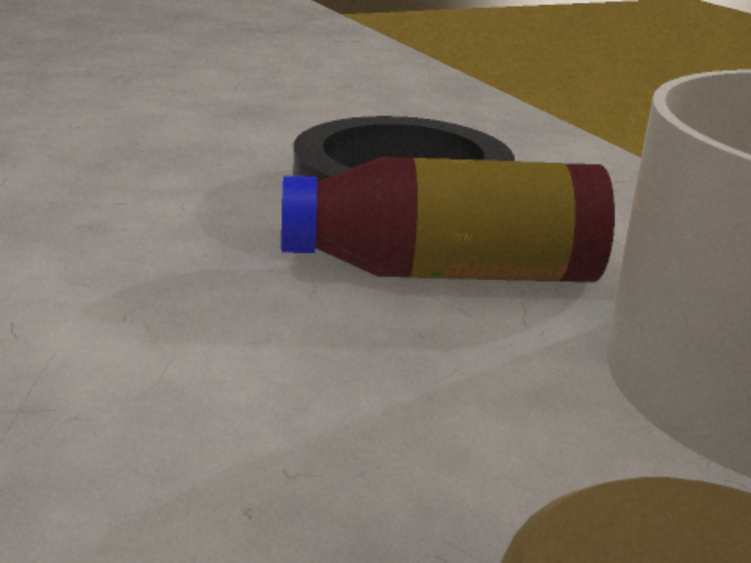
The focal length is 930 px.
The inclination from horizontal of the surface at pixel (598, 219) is 64 degrees.
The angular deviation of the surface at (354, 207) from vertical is 31 degrees.
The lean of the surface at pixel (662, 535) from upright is 90 degrees.
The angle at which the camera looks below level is 27 degrees.
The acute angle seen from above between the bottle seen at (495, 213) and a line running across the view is 3 degrees.
